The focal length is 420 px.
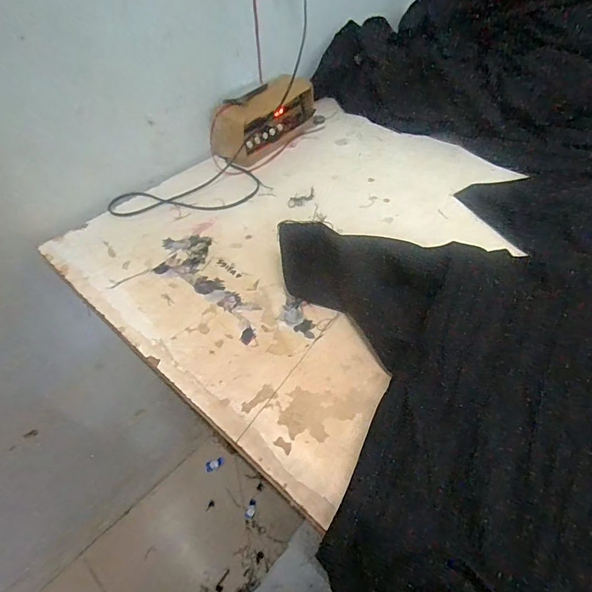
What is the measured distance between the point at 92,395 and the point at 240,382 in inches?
20.14

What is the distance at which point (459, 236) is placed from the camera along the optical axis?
55.1 centimetres

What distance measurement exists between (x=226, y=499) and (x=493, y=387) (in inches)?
35.63

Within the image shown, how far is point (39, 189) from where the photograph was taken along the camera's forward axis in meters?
0.564

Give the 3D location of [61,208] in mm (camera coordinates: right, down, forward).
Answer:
(-337, -125, 611)

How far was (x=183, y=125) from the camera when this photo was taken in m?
0.693

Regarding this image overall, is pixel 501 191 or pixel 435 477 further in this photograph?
pixel 501 191

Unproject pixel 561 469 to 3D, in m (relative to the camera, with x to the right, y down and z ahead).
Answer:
(0.191, 0.125, 0.302)

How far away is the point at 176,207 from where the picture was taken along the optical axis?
2.119ft

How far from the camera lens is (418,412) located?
353mm

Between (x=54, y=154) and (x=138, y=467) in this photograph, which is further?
(x=138, y=467)

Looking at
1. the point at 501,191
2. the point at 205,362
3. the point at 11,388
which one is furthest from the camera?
the point at 11,388

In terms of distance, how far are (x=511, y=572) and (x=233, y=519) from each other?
892 millimetres

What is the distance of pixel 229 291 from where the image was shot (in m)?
0.522

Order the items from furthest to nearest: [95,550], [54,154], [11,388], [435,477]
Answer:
[95,550], [11,388], [54,154], [435,477]

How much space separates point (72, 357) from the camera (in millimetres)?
762

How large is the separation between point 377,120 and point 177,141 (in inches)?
14.45

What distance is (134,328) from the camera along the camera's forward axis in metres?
0.489

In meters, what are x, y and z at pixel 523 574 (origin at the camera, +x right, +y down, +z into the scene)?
(0.150, 0.183, 0.275)

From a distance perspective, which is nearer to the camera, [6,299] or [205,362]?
[205,362]

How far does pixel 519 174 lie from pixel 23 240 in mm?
719

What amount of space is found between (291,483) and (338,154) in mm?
544

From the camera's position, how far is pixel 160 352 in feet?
1.533
